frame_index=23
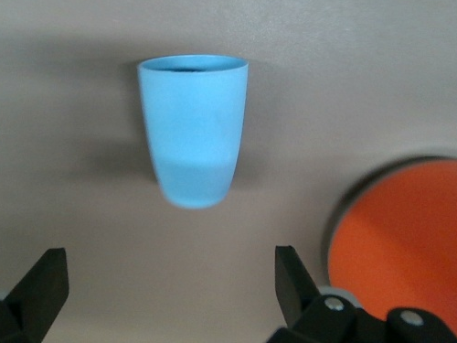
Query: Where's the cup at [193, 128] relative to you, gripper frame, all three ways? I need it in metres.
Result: right 0.010, then up 0.047, then forward 0.090
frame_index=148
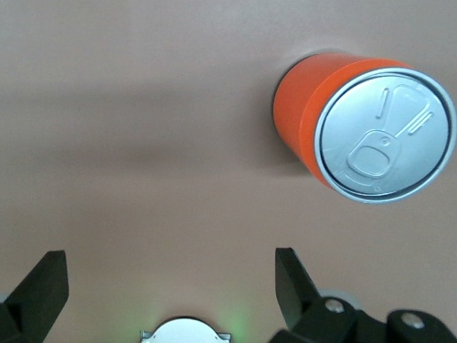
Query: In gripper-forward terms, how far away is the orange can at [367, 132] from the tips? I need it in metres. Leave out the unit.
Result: 0.253
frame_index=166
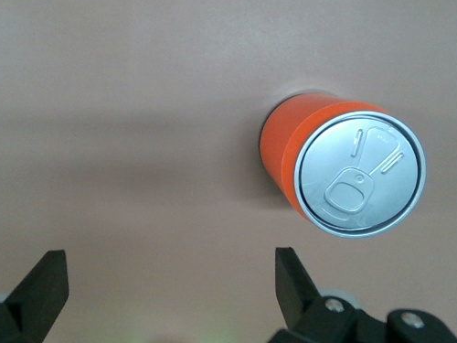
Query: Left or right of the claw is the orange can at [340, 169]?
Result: right
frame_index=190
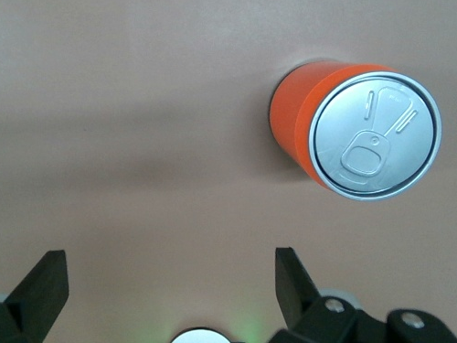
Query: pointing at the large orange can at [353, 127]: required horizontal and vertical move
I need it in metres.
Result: right 0.211, then up 0.024
